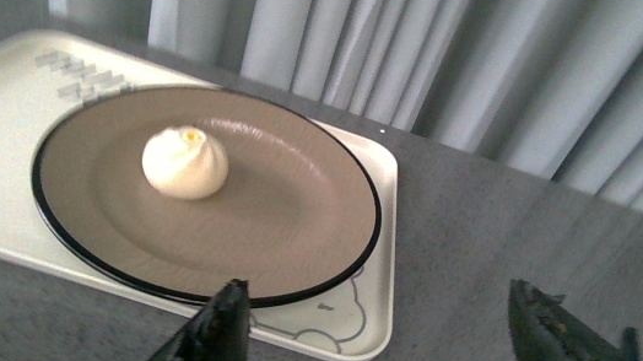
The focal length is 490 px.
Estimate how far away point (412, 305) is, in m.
0.370
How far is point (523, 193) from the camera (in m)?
0.581
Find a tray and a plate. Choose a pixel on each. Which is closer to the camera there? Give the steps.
Tray: pixel (5, 95), depth ≈ 41.3 cm
Plate: pixel (291, 224), depth ≈ 36.0 cm
Compare the depths: 36.0 < 41.3
Closer: plate
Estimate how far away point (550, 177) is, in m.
0.603
